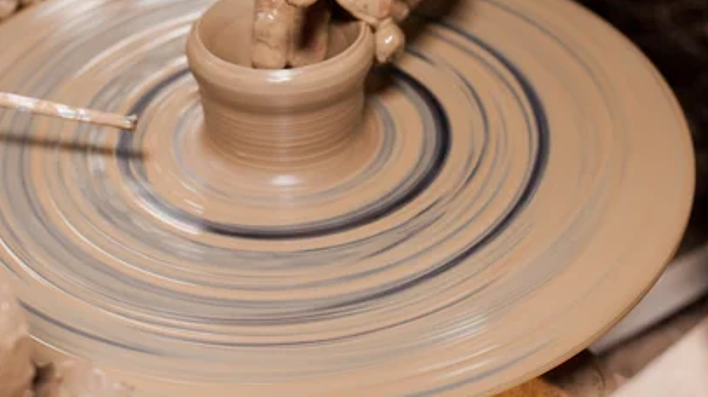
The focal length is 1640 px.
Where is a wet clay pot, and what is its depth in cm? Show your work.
Position in the image: (276, 94)
Edge pixels: (188, 58), (361, 120)
Apparent span = sqrt((361 - 188)^2 + (120 - 58)^2) = 184 px
Actual span: about 9.9 cm
Depth = focal length * actual span / apparent span = 1640 * 9.9 / 184 = 88.2 cm
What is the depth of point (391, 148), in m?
0.92
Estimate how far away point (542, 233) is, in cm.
84.7
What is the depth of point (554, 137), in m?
0.91
